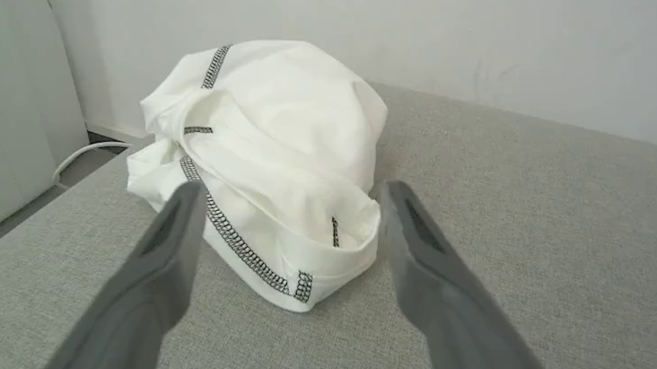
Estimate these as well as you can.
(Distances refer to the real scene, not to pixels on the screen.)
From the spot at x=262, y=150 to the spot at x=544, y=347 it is 18 centimetres.
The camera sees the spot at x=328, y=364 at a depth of 23 centimetres.
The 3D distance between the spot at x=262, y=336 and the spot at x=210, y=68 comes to 19 centimetres.
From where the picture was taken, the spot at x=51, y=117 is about 86 centimetres away.
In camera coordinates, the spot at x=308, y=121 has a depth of 28 centimetres.
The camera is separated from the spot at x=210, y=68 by 32 centimetres.
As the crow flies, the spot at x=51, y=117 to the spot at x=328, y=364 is 87 centimetres.
